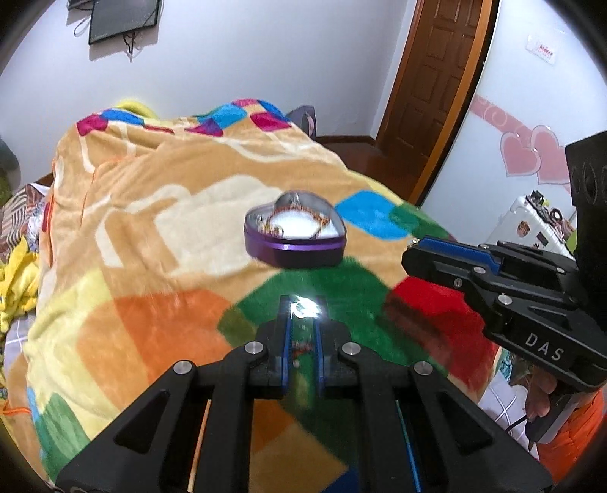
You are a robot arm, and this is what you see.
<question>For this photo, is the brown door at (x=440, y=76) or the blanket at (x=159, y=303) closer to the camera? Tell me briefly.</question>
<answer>It's the blanket.</answer>
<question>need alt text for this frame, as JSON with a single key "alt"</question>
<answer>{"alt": "Wrist-camera view of a black gripper over a bed with a colorful blanket and a purple-rimmed container on it"}</answer>
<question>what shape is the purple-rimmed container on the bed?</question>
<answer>It looks heart-shaped, with a rounded outline and low sides.</answer>
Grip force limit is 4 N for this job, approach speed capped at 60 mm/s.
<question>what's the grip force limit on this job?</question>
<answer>The grip force limit is 4 N.</answer>
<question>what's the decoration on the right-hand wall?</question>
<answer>Pink hearts and a pink band</answer>
